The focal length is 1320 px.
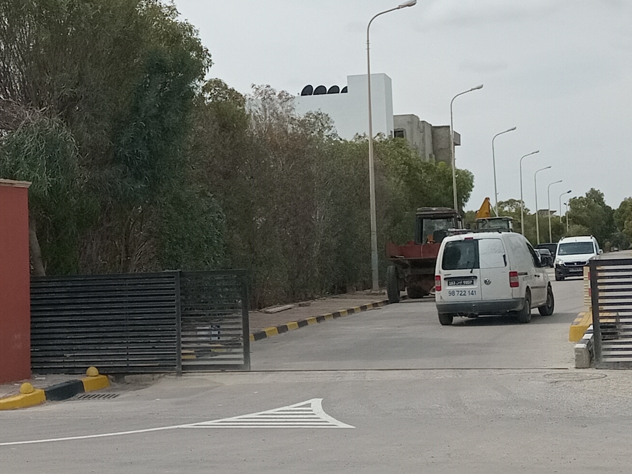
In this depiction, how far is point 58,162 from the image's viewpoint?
22.5m

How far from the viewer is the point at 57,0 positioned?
23.4m

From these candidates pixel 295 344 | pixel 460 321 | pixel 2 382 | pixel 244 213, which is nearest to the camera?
pixel 2 382

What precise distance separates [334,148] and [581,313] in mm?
20291

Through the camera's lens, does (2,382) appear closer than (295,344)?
Yes

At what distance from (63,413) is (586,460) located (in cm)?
696

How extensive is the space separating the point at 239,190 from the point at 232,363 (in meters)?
16.8

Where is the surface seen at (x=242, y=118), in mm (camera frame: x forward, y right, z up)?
(37234, -2103, 3348)

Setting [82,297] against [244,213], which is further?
[244,213]

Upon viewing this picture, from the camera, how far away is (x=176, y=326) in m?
18.8

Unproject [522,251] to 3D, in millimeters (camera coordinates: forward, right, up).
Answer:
(28385, 4269, -292)

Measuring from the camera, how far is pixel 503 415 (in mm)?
14119

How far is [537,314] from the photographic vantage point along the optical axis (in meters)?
31.1

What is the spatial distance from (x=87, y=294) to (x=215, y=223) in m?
13.2

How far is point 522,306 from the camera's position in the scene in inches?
1088

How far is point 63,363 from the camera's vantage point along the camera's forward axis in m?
19.0

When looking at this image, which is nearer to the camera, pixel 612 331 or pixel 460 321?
pixel 612 331

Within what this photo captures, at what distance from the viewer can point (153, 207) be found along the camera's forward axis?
28.7 meters

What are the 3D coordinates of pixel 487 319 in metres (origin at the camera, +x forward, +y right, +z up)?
(29.60, 3.68, -1.80)

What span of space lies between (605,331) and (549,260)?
5463 centimetres

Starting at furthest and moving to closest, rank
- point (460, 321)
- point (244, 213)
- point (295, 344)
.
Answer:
point (244, 213) → point (460, 321) → point (295, 344)

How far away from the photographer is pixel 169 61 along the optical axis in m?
25.9

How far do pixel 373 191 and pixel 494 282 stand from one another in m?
16.0
